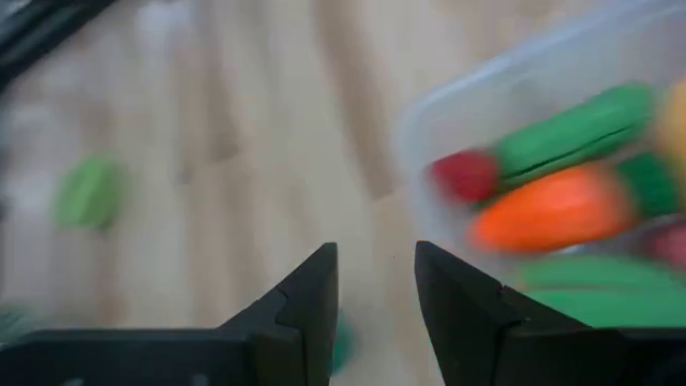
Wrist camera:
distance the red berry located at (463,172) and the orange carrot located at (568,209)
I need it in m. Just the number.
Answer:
0.053
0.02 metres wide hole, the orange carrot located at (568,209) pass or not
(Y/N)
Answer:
N
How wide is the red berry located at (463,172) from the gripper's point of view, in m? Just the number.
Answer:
0.034
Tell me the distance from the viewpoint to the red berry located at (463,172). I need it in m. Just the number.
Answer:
0.191
